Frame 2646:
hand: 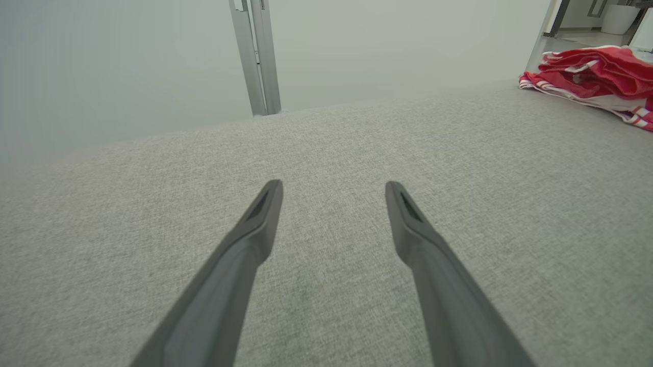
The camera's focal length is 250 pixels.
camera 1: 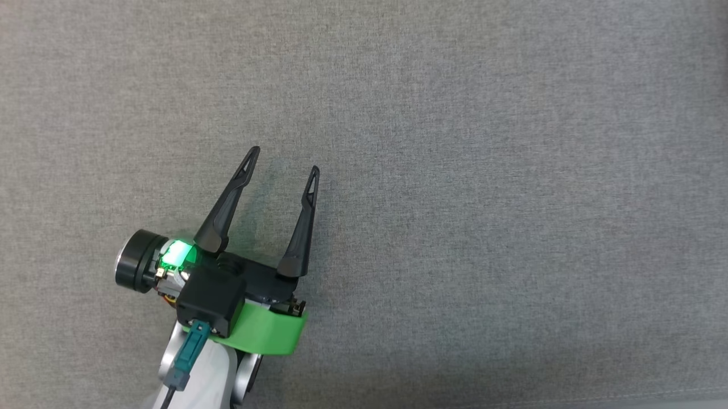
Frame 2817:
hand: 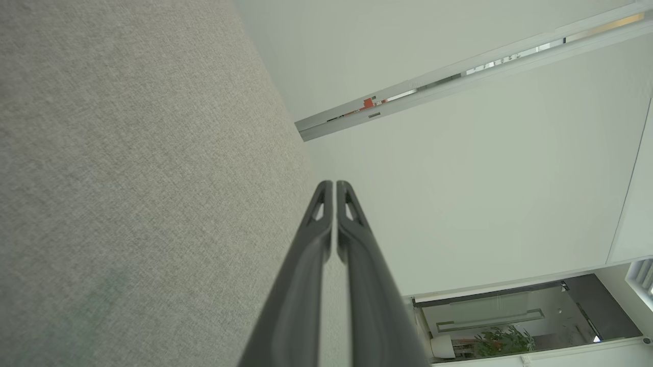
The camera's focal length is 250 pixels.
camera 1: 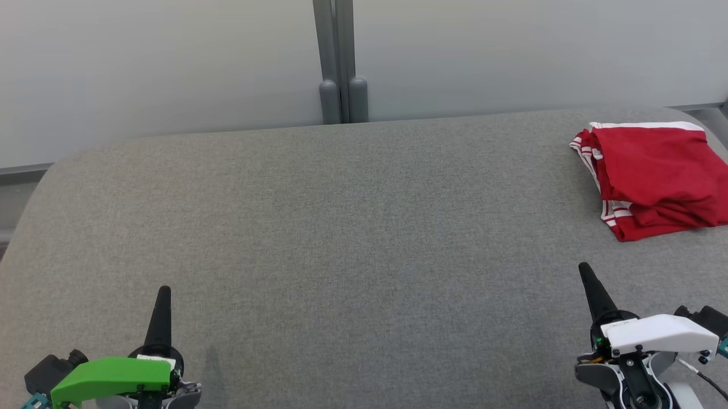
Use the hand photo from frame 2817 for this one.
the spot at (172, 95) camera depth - 20 centimeters
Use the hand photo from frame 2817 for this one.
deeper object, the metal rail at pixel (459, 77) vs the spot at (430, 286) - the spot at (430, 286)
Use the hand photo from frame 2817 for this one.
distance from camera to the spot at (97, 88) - 15 centimeters
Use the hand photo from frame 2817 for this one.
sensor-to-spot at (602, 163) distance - 74 centimeters
